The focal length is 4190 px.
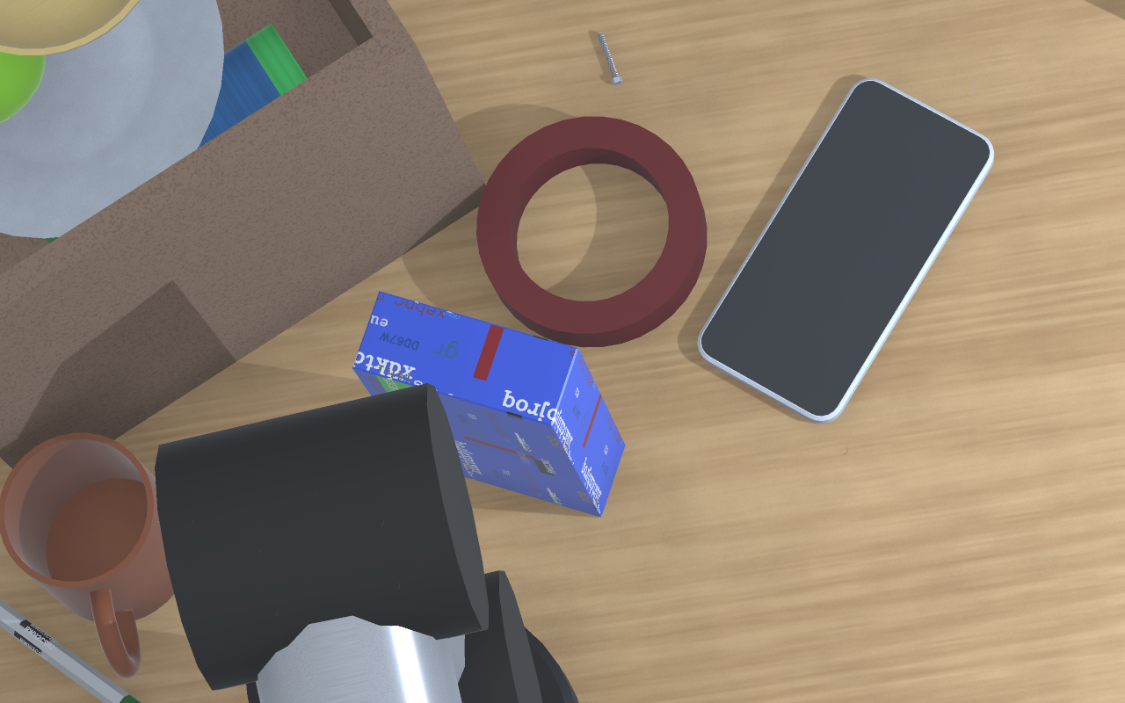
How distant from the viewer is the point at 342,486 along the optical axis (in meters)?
1.682

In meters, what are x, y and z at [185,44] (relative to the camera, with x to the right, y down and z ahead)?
(-0.176, -0.143, 1.955)

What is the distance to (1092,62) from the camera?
6.545ft

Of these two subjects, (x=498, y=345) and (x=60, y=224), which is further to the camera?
(x=60, y=224)

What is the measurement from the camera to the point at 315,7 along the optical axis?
2.052m

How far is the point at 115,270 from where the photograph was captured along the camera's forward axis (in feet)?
6.016

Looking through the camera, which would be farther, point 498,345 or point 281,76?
point 281,76

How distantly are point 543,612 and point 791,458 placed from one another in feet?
0.449

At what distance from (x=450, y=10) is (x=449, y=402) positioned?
0.290 m

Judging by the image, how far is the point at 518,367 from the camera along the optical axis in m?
1.812

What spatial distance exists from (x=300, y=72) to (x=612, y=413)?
22.1 centimetres

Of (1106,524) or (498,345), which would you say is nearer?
(498,345)

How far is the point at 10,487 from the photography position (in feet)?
6.317

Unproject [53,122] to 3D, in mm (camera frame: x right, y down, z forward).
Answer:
(-240, -108, 1971)

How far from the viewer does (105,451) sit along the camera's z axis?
1945 mm

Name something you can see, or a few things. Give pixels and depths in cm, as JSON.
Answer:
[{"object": "box", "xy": [500, 400], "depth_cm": 180.9}, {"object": "phone", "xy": [845, 250], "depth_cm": 197.8}]

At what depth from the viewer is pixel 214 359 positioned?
199.4 cm

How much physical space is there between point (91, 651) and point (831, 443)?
363mm
